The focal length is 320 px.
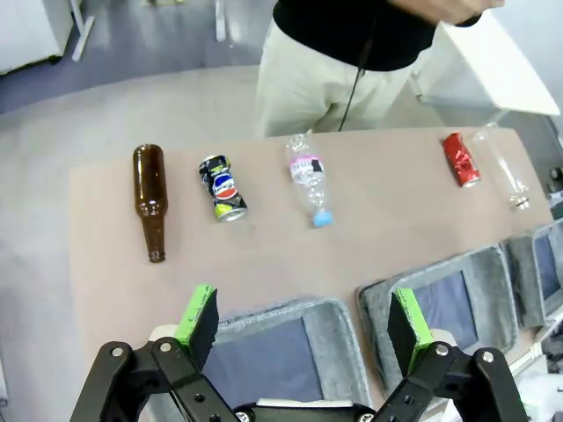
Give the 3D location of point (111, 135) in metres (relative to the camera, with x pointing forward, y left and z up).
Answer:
(1.335, 0.807, 0.379)

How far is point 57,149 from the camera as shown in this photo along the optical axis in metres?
1.25

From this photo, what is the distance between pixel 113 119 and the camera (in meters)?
1.36

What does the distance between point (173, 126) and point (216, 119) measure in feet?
0.69

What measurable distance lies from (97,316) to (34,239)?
1119 millimetres

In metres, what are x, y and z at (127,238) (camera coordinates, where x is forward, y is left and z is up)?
(0.430, 0.226, -0.034)

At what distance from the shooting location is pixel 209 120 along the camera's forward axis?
146.6 cm

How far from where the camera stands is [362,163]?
541 millimetres

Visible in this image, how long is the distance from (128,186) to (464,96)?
2.21 m

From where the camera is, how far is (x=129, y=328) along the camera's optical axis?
1.321 feet

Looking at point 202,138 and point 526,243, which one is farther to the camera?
point 202,138

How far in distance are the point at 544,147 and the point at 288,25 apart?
2.81 m

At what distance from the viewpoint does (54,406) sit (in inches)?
37.66

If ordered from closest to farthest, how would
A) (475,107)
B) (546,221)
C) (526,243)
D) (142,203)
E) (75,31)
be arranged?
(142,203) → (526,243) → (546,221) → (75,31) → (475,107)

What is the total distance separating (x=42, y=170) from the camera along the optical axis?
1.21 m

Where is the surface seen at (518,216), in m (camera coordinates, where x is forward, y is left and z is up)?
(0.618, -0.570, -0.002)

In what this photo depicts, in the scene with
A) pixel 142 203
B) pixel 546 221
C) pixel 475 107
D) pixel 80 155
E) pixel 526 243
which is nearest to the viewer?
pixel 142 203

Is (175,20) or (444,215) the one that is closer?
(444,215)

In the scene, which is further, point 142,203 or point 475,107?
point 475,107

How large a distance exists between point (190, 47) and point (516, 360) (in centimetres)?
193.9

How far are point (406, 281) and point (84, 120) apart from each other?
155.8cm

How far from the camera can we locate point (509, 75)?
762mm

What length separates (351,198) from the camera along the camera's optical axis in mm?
522
